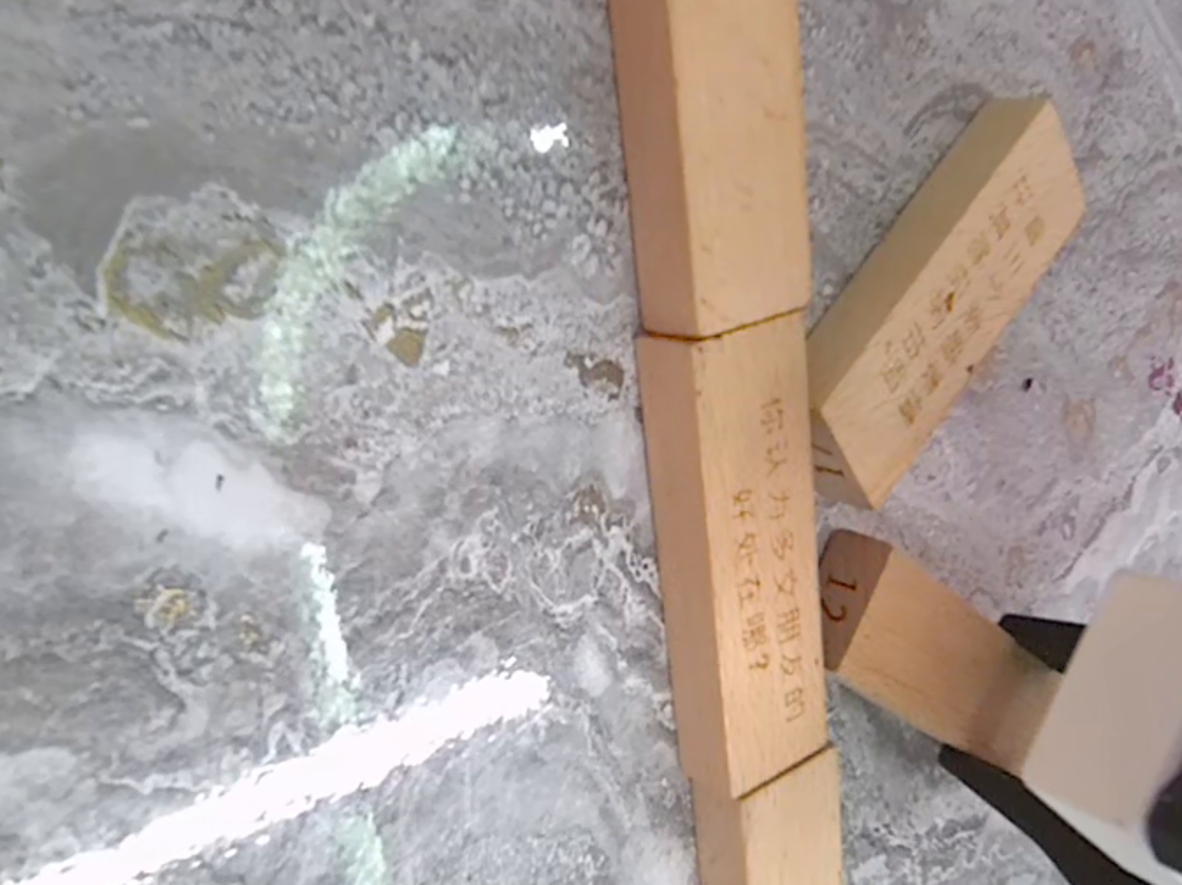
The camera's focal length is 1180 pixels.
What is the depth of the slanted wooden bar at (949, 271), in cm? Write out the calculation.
Actual size ≈ 7.8 cm
Opposite edges: (815, 464), (1059, 114)
Size in the image = √((1059 - 815)² + (464 - 114)²) = 427 px
Distance = focal length · actual size / size in the image = 1180 · 7.8 / 427 = 21.6 cm
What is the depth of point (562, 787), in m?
0.199
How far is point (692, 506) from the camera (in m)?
0.188
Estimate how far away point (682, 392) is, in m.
0.181
